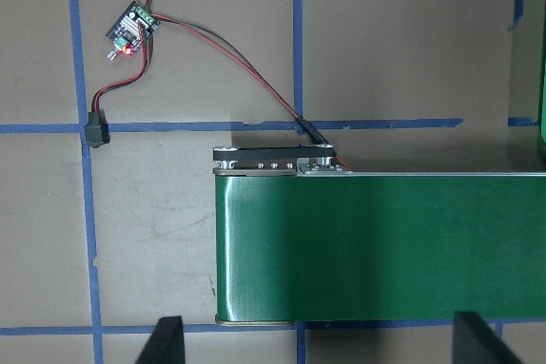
In the image from the wrist camera, what shift lines the gripper up on the black connector at pixel <97, 128> in cm? A rough figure will do. Answer: Left by 21 centimeters, up by 6 centimeters
In the approach direction, what's the distance between the fingertips and the black connector at pixel <97, 128> in cm? A rough figure will do. Answer: 32 centimeters
